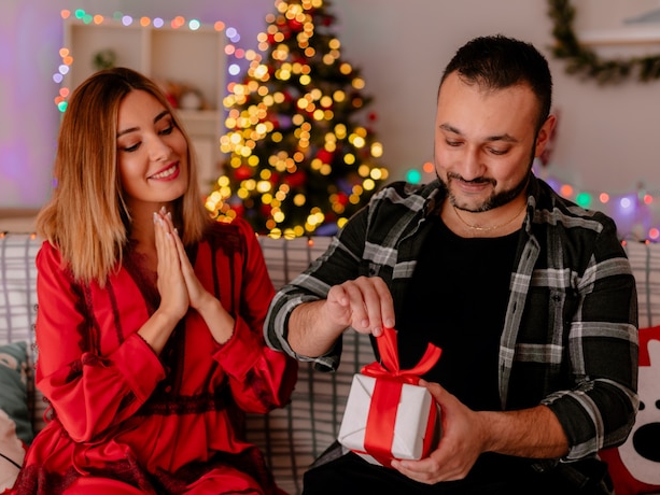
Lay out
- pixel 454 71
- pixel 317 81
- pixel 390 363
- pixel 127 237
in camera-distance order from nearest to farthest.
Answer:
pixel 390 363 < pixel 454 71 < pixel 127 237 < pixel 317 81

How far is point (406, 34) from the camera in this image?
15.4ft

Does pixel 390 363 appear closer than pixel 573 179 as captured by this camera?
Yes

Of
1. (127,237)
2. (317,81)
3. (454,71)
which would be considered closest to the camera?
(454,71)

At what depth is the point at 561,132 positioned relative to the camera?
14.9 ft

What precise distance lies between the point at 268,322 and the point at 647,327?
37.0 inches

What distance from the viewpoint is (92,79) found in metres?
1.54

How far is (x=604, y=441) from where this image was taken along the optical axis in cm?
120

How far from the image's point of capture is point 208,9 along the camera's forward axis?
467 cm

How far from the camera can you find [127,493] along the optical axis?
1.38m

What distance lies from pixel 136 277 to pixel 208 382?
0.27m

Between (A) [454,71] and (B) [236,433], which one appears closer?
(A) [454,71]

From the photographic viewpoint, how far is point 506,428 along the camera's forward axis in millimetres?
1133

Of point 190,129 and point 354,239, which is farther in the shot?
point 190,129

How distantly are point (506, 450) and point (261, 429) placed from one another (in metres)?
0.80

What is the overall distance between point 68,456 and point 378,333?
73 cm

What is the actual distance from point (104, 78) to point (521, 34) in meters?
3.55

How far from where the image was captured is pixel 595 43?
4.38 m

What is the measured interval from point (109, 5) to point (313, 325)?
381 cm

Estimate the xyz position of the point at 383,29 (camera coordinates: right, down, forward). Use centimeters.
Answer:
(34, -137, 468)

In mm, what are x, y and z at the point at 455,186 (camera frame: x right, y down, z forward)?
(228, -110, 1348)

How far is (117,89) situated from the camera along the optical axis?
1513mm

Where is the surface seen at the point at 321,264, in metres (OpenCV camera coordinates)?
(-0.02, 0.03, 1.50)
